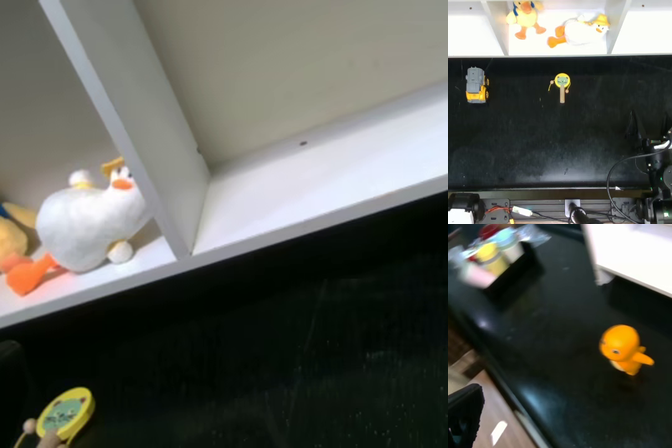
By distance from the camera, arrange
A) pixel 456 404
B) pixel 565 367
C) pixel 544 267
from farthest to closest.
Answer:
1. pixel 544 267
2. pixel 565 367
3. pixel 456 404

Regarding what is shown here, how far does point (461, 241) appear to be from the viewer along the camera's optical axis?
1142 millimetres

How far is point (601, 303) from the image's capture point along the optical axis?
0.572 metres

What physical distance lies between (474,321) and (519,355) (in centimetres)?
25.9

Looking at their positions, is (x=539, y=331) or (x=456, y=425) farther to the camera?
(x=539, y=331)

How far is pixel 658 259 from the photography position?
46.9 centimetres

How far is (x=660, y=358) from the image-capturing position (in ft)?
1.425

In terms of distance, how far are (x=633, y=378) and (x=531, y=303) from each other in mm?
401

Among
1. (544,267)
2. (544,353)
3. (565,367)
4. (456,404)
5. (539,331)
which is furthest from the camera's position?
(544,267)

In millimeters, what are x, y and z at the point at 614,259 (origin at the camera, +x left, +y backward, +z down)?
(-143, -520, -199)

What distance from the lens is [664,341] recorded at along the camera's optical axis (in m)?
0.452

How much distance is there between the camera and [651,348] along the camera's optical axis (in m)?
0.453

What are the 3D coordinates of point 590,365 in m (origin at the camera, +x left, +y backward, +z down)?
(-0.073, -0.479, 0.070)

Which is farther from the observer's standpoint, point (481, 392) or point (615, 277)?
point (615, 277)

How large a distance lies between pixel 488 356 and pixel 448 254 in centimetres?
73.9

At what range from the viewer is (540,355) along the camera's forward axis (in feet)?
1.772

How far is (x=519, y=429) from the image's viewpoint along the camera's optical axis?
49.2 centimetres

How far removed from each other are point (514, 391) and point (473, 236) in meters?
0.994

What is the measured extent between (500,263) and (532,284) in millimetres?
157

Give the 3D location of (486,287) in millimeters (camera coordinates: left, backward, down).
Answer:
(265, -737, -176)

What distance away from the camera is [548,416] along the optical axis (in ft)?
1.460

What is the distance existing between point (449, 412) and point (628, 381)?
0.406 meters
